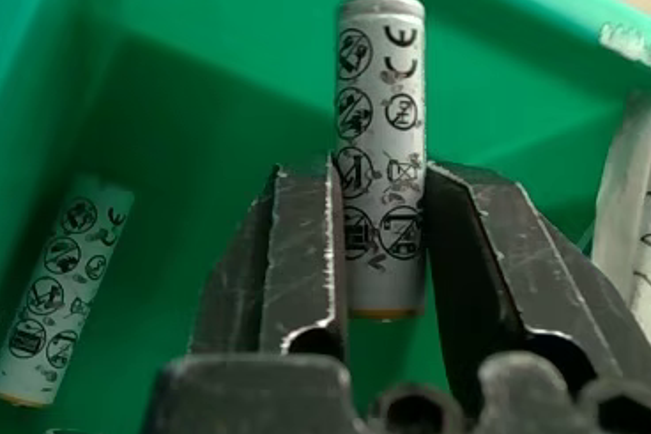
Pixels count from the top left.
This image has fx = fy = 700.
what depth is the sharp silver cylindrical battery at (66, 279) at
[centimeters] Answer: 15
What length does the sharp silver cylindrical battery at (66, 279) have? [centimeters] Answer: 5
